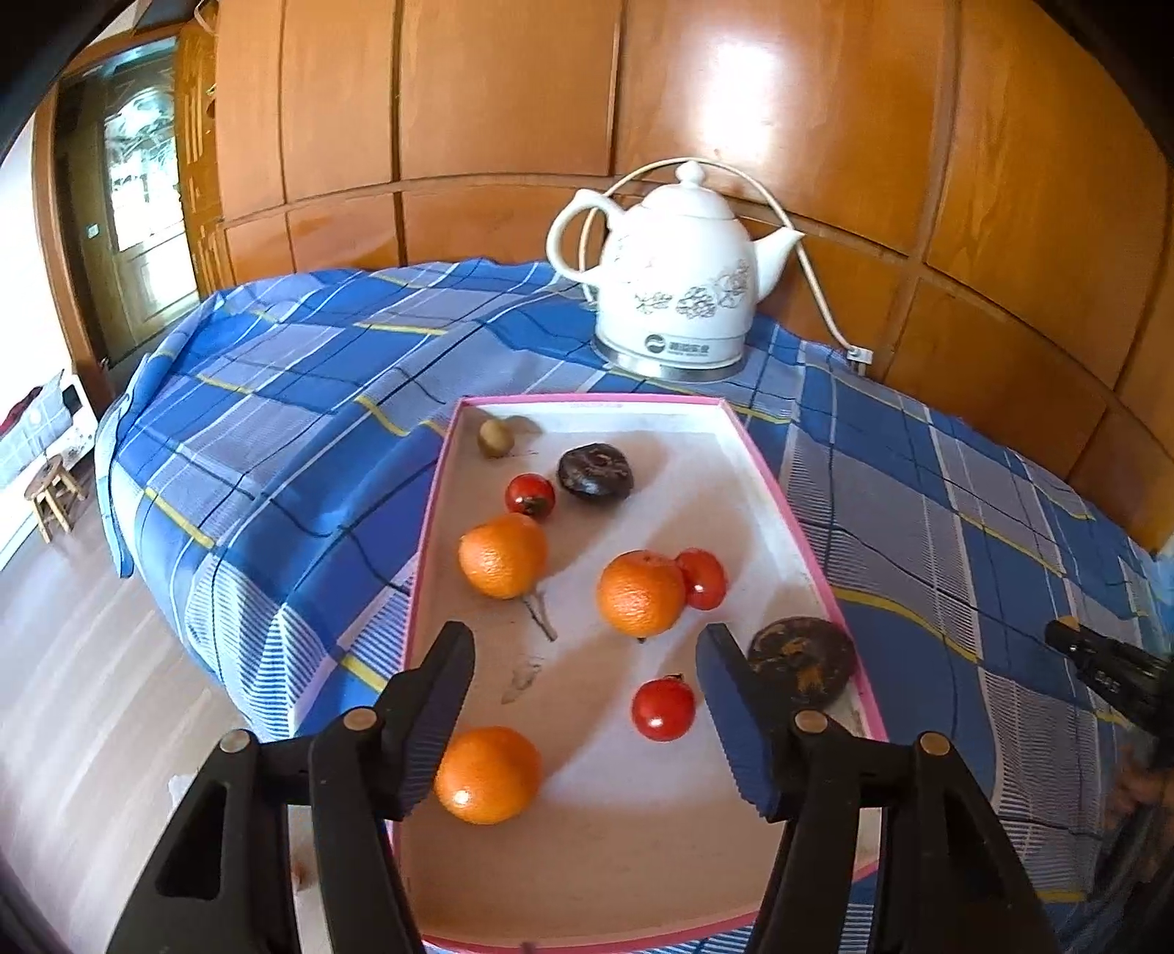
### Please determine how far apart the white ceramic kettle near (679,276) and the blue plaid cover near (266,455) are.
That's roughly 36.0 centimeters.

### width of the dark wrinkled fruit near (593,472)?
Maybe 4.1 centimeters.

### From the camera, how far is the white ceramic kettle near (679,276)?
It's about 32.4 centimeters away.

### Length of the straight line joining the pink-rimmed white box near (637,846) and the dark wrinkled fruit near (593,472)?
My estimate is 18.6 centimeters.

